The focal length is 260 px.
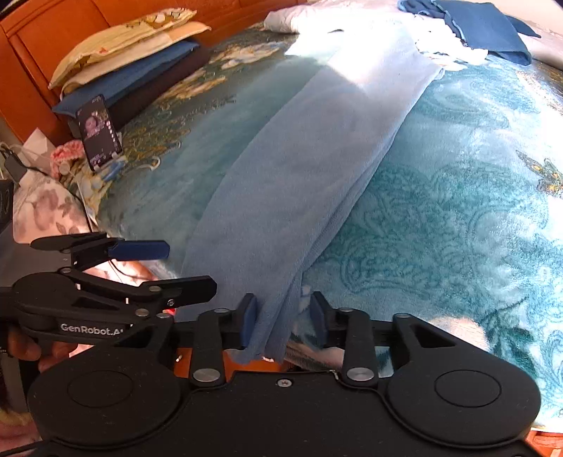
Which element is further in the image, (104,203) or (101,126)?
(101,126)

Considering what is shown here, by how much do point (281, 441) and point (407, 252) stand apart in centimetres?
15.1

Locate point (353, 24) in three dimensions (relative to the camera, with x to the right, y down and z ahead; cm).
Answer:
(18.5, -58.0, 53.2)

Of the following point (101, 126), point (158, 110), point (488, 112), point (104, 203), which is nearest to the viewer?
point (488, 112)

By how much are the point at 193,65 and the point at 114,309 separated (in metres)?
0.770

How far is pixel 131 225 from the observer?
0.274m

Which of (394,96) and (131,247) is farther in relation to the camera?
(394,96)

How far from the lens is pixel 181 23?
505 millimetres

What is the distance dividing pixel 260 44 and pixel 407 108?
662 millimetres

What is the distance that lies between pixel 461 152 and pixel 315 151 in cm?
14.2

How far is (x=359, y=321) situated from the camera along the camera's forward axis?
0.084 meters

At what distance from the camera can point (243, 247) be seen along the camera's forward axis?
19.0cm

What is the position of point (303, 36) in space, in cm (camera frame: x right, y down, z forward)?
(5.0, -58.1, 60.6)

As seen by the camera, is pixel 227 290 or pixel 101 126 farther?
pixel 101 126

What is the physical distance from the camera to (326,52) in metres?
0.460

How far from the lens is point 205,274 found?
0.190 metres

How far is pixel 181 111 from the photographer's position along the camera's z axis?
44.3 centimetres

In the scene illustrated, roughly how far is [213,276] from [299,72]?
40.0 cm

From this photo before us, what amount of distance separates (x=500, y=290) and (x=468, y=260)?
0.105ft

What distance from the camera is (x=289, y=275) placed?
0.156 metres

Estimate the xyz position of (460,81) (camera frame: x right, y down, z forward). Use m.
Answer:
(0.267, -0.236, 0.283)

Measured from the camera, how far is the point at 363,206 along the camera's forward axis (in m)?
0.193

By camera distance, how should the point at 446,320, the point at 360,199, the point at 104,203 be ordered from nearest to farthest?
1. the point at 446,320
2. the point at 360,199
3. the point at 104,203
